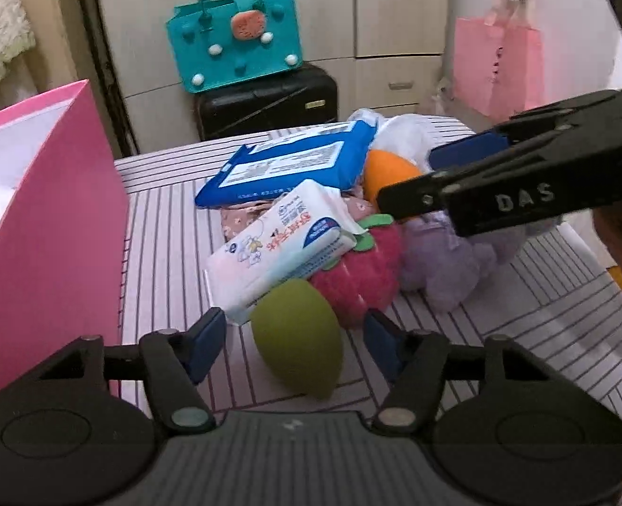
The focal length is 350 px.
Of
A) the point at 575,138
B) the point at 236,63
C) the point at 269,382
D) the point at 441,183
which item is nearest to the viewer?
the point at 575,138

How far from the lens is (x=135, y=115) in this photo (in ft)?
2.85

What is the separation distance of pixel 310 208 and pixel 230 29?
0.69 m

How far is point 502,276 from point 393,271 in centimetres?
8.9

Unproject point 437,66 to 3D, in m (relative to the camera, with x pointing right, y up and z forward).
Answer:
(0.457, 0.645, 1.061)

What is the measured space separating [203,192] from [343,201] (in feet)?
0.36

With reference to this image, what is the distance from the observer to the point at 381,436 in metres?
0.06

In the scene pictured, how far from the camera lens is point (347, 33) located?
2.962 ft

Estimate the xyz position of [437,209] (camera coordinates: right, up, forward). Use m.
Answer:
(0.060, 0.020, 0.158)

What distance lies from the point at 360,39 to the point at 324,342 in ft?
3.42

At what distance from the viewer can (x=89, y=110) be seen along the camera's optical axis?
0.19 metres

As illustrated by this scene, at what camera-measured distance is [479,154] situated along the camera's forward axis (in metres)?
0.20

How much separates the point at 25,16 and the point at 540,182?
1.12 m

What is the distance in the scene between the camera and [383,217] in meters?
0.19

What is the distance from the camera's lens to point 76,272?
0.14 meters

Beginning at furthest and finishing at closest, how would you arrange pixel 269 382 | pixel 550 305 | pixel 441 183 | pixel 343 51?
1. pixel 343 51
2. pixel 550 305
3. pixel 269 382
4. pixel 441 183

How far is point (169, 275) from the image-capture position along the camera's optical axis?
212mm

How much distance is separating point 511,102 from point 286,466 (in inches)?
36.80

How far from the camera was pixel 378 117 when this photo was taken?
25.5 cm

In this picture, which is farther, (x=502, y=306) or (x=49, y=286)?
(x=502, y=306)

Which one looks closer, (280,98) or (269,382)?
(269,382)

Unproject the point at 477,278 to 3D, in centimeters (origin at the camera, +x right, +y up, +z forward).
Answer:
(9.3, -1.5, 18.1)

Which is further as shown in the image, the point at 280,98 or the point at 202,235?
the point at 280,98
